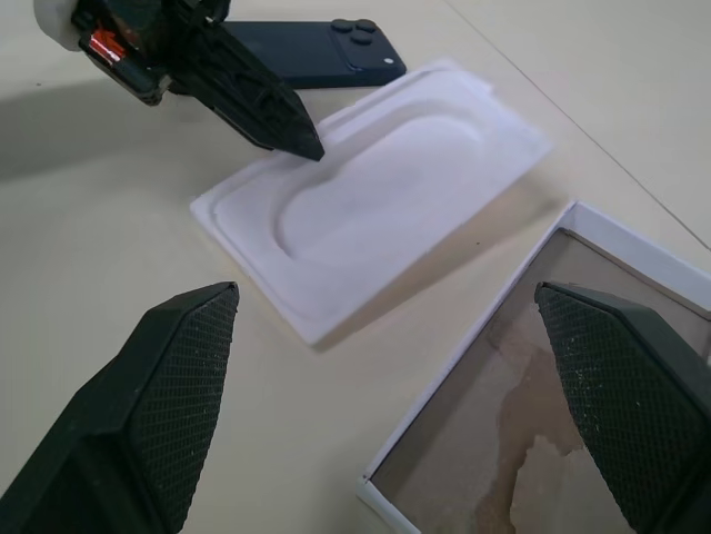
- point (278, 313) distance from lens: 18.9 centimetres
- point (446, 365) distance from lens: 18.3 centimetres
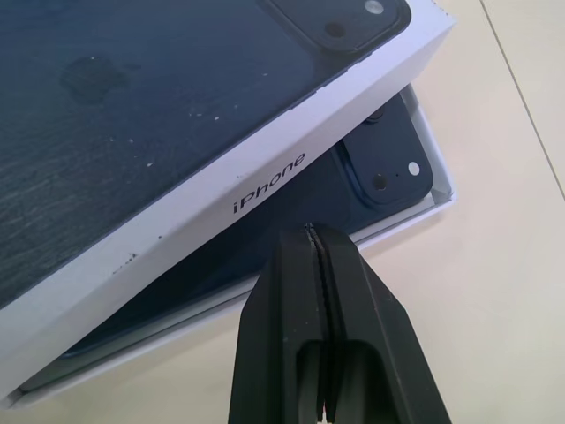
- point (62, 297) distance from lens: 7.2 centimetres
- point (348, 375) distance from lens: 6.0 centimetres
